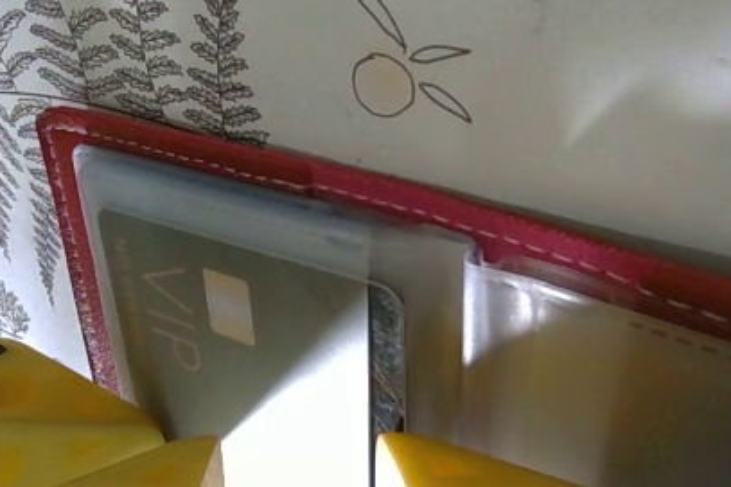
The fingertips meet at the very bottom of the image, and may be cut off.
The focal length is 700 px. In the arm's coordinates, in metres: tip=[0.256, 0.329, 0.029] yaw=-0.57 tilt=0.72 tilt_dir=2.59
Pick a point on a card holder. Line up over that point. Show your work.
Card holder: pixel (694, 394)
Going straight down, the gripper lands at: (340, 433)
Offset right in the image ≈ 0.039 m
Offset up in the image ≈ 0.024 m
Image right, in the arm's axes = (cos(yaw), sin(yaw)) = (cos(-0.57), sin(-0.57)) = (0.842, -0.540)
Image up, in the arm's axes = (-sin(yaw), cos(yaw)) = (0.540, 0.842)
Move = offset right × image right + offset up × image up = 0.039 × (0.842, -0.540) + 0.024 × (0.540, 0.842) = (0.046, -0.001) m
Target = tip + move = (0.256, 0.329) + (0.046, -0.001) = (0.302, 0.328) m
Distance to move = √(0.046² + (-0.001)²) = 0.046 m
Lined up before moving (within 0.02 m)? 0.046 ≥ 0.02, so no
